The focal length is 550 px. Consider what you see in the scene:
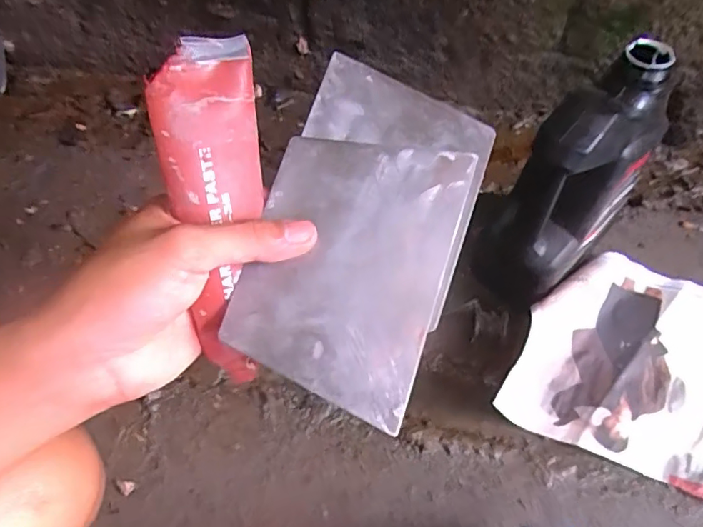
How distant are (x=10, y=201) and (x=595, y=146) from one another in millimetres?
789

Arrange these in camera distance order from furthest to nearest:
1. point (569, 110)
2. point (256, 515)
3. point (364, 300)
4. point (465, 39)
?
point (465, 39), point (256, 515), point (569, 110), point (364, 300)

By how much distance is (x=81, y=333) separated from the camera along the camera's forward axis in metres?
0.234

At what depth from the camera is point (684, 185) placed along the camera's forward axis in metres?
0.848

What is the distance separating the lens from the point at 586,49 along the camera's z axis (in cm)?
81.6

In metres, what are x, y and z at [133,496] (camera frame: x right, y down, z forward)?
(-0.230, 0.247, 0.586)

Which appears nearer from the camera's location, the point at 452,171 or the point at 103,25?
the point at 452,171

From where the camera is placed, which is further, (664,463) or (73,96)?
(73,96)

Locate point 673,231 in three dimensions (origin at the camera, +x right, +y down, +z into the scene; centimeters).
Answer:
(44.0, -4.4, 75.8)

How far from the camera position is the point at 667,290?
0.706 metres

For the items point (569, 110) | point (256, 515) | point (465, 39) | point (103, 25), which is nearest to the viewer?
point (569, 110)

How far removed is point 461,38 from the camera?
0.850 m

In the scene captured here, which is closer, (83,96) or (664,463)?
(664,463)

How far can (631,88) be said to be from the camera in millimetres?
547

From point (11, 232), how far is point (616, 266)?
83.5cm

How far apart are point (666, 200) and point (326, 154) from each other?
724mm

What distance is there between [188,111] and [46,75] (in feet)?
3.193

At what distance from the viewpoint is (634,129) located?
0.531 meters

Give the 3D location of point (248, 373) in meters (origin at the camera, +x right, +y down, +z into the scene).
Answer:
(-0.057, 0.062, 0.309)

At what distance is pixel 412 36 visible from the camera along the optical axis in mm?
852

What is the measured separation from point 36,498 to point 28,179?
687mm

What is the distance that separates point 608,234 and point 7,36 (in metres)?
1.059

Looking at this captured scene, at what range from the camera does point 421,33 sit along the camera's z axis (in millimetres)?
851
